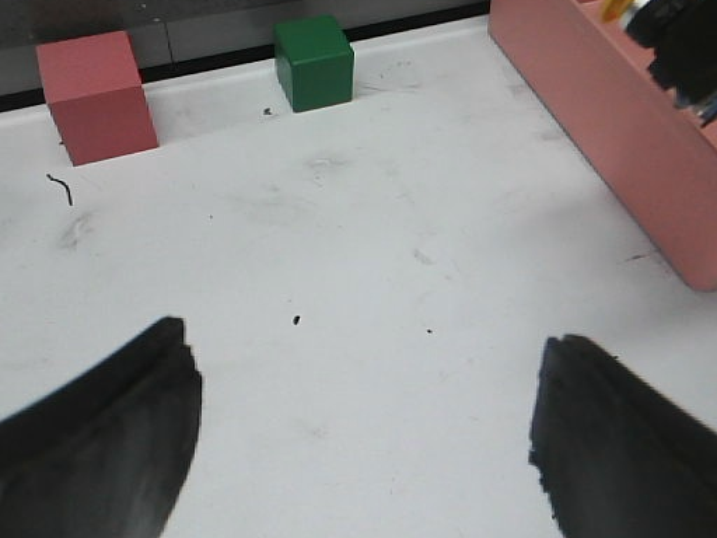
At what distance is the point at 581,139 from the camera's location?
49.7 cm

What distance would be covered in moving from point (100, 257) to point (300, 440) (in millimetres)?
176

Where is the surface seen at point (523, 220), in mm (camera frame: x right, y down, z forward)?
(114, -33, 469)

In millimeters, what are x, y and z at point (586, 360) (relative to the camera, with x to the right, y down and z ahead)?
(32, 13, 98)

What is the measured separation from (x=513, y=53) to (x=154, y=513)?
519 mm

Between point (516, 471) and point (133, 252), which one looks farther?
point (133, 252)

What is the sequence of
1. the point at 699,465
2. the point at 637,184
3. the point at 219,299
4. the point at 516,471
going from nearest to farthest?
1. the point at 699,465
2. the point at 516,471
3. the point at 219,299
4. the point at 637,184

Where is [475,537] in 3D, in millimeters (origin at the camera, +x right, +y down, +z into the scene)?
(58, 132, 351)

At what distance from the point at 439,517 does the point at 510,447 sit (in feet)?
0.18

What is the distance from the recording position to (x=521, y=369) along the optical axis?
0.41m

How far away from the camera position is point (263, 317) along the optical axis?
1.370ft

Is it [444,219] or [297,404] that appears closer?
[297,404]

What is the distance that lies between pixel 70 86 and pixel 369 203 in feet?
0.68

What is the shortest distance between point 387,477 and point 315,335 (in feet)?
0.30

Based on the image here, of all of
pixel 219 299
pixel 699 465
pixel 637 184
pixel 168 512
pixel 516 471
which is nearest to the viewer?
pixel 699 465

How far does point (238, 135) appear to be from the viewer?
0.51 meters

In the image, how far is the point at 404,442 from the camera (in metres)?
0.38

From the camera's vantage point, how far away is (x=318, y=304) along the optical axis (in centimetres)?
42.5

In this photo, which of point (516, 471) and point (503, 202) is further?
point (503, 202)

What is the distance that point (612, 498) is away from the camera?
89mm

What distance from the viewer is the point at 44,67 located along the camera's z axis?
1.466 feet

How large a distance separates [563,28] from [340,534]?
35.6 cm

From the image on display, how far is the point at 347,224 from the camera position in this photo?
1.514 feet
